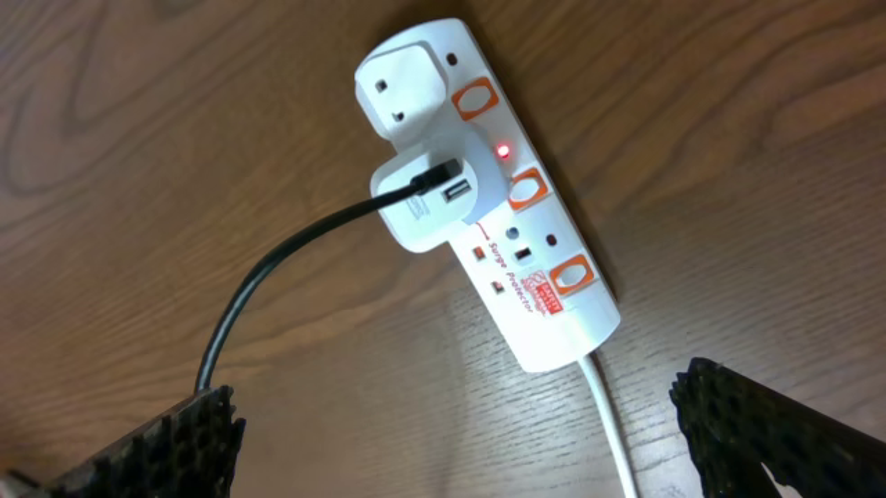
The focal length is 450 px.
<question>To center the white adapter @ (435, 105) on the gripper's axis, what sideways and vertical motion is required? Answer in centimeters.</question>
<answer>Roughly 0.3 centimeters to the left and 4.1 centimeters up.</answer>
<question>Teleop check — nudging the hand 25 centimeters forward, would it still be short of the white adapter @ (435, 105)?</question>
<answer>No</answer>
